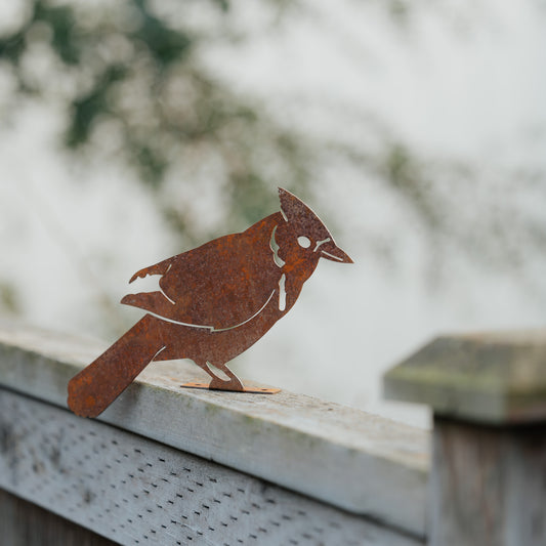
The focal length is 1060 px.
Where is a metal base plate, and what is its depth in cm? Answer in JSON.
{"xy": [244, 388], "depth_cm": 72.6}
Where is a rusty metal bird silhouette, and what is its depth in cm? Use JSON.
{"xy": [211, 303], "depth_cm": 70.2}
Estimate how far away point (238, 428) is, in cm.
63.8
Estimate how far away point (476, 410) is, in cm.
49.1
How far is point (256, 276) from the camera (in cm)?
69.5
